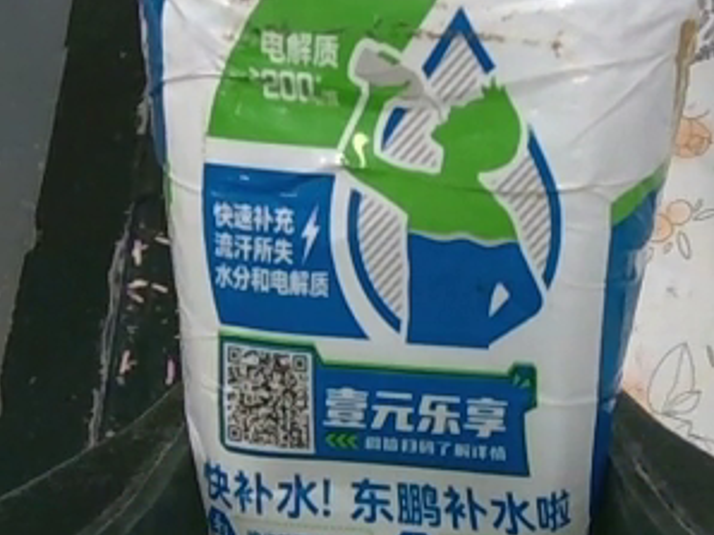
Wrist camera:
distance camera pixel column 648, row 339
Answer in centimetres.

31.6

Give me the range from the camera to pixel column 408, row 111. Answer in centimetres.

8.6

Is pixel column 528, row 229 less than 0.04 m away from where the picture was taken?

No.

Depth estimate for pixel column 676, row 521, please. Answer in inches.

3.1

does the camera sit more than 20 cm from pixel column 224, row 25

No.

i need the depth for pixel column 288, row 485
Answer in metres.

0.097

